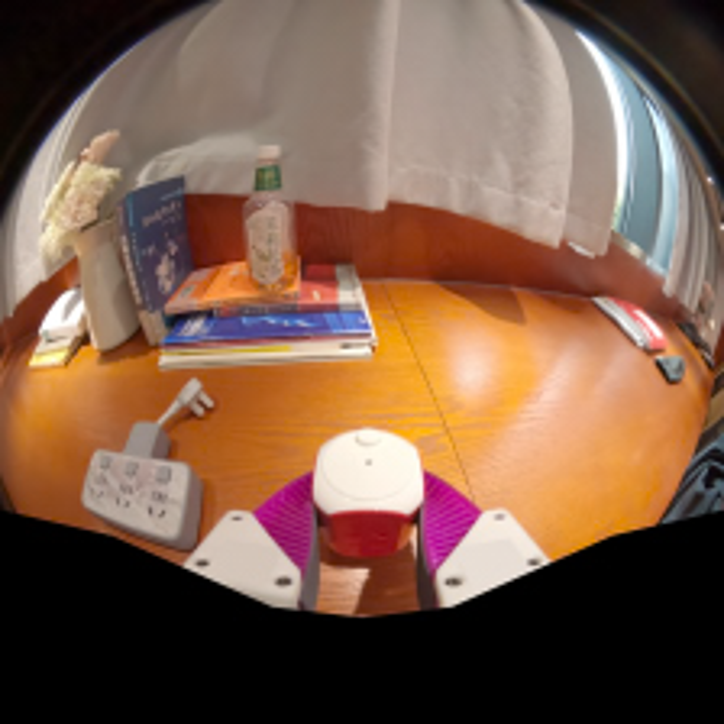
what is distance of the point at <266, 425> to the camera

Approx. 268 millimetres

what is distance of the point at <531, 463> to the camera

Approx. 241 millimetres

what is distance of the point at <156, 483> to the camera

Approx. 168 millimetres

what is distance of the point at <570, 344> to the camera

Approx. 418 millimetres

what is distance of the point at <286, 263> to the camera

Approx. 340 millimetres

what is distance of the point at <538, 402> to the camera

Approx. 307 millimetres

